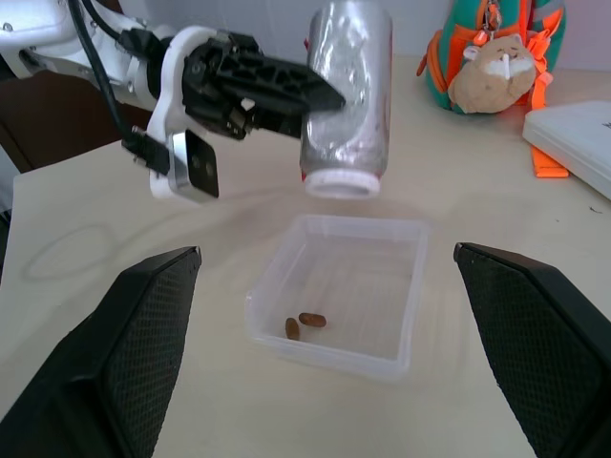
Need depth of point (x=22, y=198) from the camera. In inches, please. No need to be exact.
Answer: Point (x=22, y=198) sits about 21 inches away.
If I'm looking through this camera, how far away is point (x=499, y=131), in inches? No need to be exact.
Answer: 18 inches from the camera.
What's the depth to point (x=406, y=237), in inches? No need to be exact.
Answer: Depth: 11 inches.
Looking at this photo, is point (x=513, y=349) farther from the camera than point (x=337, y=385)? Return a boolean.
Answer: false
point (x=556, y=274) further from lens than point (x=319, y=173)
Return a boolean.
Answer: false
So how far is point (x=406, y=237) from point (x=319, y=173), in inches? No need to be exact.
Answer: My estimate is 4 inches.
